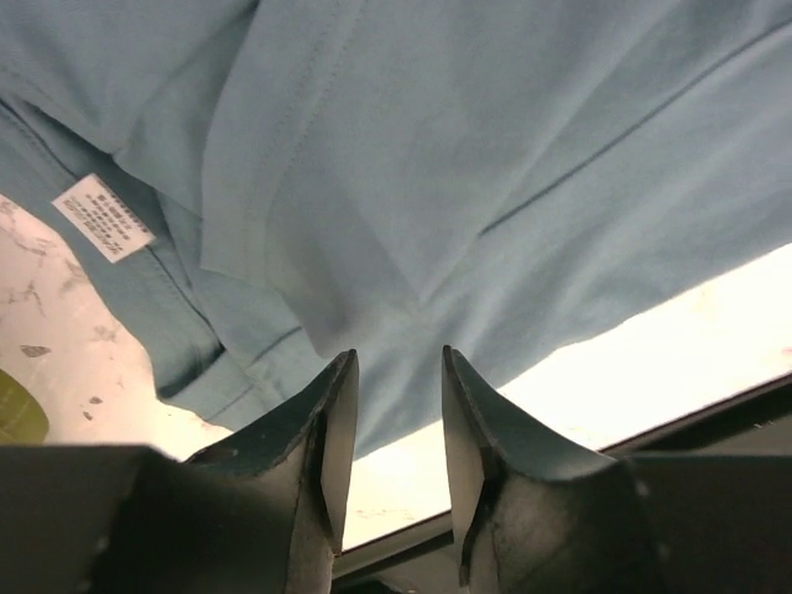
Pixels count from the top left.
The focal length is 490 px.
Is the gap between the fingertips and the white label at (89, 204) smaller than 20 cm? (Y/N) Y
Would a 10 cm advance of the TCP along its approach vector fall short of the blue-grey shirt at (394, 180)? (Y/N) N
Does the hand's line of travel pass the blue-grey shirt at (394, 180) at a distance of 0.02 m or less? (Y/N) N
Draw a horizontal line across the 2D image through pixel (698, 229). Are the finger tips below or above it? below
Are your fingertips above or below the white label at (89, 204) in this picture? below
